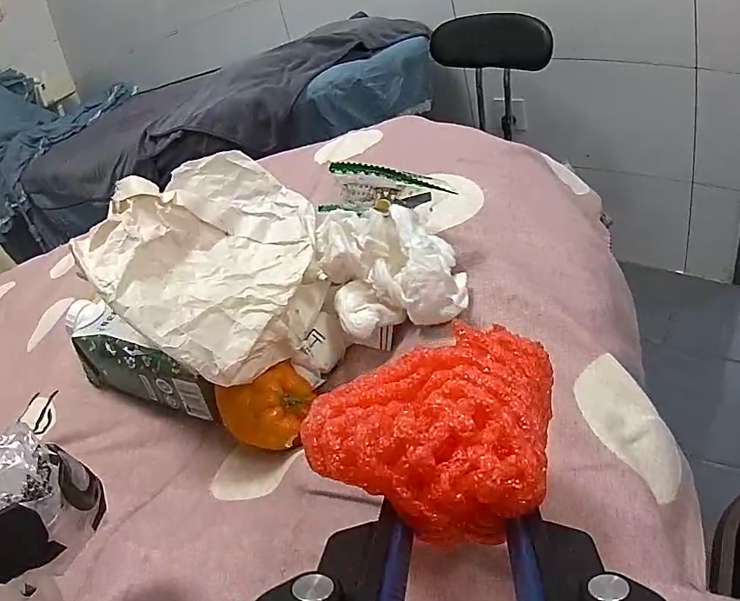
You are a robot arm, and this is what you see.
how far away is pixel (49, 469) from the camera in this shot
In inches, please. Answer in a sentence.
The camera is separated from pixel (49, 469) by 5.5 in.

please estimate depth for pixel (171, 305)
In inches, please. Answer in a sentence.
The camera sees pixel (171, 305) at a depth of 9.9 in.

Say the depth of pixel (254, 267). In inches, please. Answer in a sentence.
Pixel (254, 267) appears at a camera distance of 11.1 in.

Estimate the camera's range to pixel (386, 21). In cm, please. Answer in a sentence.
The z-distance from the camera to pixel (386, 21) is 112.6 cm.

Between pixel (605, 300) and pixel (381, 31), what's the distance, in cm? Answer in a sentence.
In the real scene, pixel (605, 300) and pixel (381, 31) are separated by 100.8 cm, point to point.

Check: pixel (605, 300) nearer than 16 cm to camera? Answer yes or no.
no

